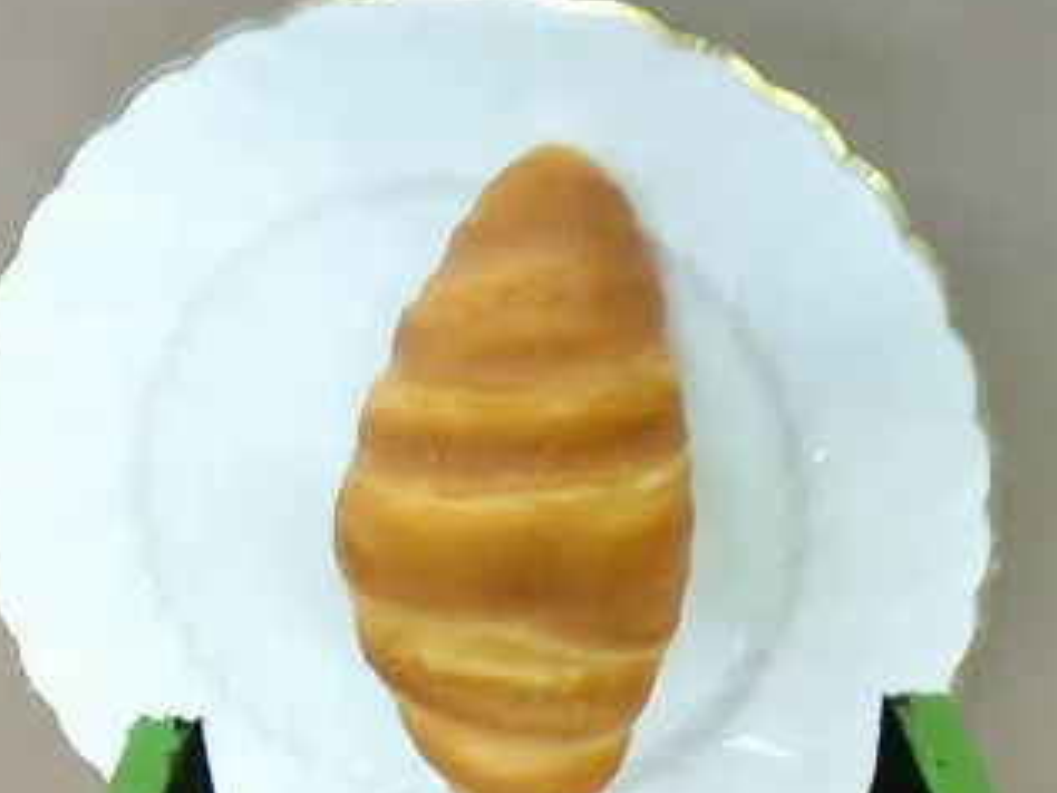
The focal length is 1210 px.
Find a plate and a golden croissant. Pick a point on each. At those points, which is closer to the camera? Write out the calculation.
Plate: pixel (202, 296), depth: about 24.5 cm
Golden croissant: pixel (516, 496), depth: about 21.3 cm
Compare the depths: 21.3 < 24.5
Closer: golden croissant
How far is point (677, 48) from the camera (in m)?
0.214
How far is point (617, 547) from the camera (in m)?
0.212
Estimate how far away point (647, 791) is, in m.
0.258
